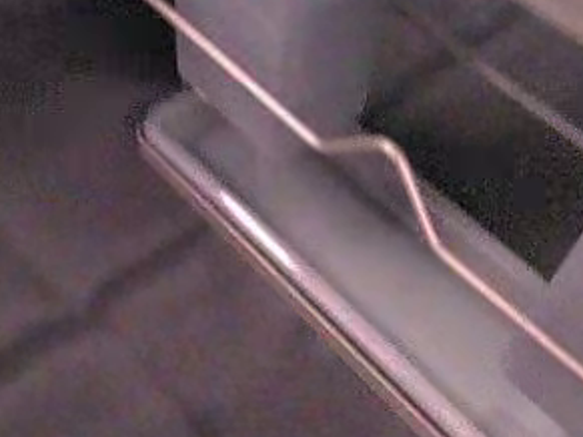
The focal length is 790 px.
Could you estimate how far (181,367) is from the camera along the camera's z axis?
26.3 cm

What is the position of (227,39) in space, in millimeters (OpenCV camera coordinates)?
(-21, -57, 261)

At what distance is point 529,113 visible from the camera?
364 millimetres

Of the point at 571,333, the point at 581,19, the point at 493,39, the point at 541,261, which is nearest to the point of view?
the point at 581,19

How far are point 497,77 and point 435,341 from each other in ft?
0.52

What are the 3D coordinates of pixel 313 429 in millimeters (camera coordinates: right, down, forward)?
(7, 69, 255)

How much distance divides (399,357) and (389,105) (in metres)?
0.14

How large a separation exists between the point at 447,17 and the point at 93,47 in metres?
0.17

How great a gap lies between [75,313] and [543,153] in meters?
0.21

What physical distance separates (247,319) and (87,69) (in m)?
0.14

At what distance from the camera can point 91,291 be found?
0.28 m

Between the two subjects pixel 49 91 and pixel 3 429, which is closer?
pixel 3 429

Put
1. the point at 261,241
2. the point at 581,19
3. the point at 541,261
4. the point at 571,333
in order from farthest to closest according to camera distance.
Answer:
1. the point at 541,261
2. the point at 261,241
3. the point at 571,333
4. the point at 581,19

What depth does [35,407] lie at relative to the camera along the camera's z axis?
0.811 ft

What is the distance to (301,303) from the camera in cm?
28.0

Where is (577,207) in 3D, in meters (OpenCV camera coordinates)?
(0.114, -0.003, 0.336)

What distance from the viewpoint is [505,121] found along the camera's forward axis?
0.36m

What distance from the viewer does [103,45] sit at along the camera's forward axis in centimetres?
35.6

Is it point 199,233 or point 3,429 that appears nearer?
point 3,429

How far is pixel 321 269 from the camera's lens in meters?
0.28

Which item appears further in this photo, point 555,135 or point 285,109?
point 555,135

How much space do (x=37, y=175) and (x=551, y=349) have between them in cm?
19.9

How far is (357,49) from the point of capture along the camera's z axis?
25.3 centimetres
